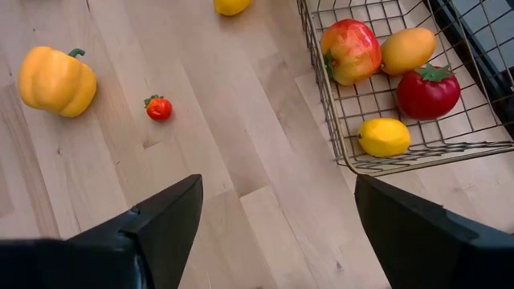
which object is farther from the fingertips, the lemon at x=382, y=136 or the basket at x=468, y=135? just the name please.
The basket.
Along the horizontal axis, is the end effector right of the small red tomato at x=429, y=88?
No.
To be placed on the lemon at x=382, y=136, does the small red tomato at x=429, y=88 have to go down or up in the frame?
Down.
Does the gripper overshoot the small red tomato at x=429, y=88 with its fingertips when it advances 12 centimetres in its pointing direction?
No.
